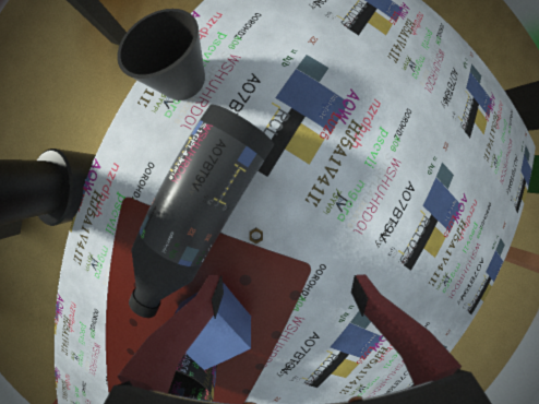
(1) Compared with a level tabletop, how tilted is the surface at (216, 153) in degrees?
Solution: about 3 deg
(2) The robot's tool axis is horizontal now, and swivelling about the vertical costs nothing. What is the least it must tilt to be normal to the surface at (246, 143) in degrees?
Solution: about 61 deg
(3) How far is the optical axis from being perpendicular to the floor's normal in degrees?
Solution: about 85 deg
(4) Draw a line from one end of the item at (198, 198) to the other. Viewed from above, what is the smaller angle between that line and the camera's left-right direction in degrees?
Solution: about 58 deg
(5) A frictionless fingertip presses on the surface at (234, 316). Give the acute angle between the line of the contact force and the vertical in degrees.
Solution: about 90 deg
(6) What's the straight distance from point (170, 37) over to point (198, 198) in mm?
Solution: about 149 millimeters
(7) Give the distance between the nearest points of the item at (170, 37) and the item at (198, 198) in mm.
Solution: about 30 millimeters
